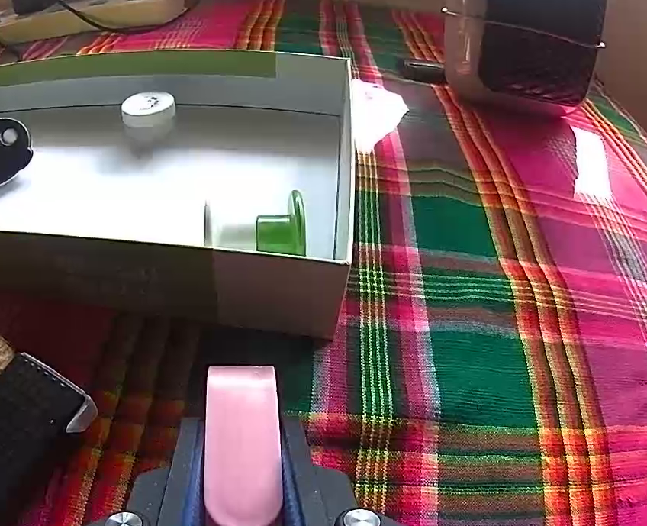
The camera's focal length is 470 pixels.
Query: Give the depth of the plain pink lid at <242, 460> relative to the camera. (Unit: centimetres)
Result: The camera is separated from the plain pink lid at <242, 460> by 9.7 cm.
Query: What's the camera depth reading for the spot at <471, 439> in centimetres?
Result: In camera coordinates, the spot at <471, 439> has a depth of 13.1 cm.
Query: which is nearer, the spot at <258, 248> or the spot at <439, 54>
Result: Comparing the spot at <258, 248> with the spot at <439, 54>, the nearer to the camera is the spot at <258, 248>.
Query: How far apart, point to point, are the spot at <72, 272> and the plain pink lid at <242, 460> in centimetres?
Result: From the spot at <72, 272> to the plain pink lid at <242, 460> it is 8.3 cm.
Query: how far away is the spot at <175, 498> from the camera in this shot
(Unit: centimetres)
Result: The camera depth at the spot at <175, 498> is 7.8 cm.
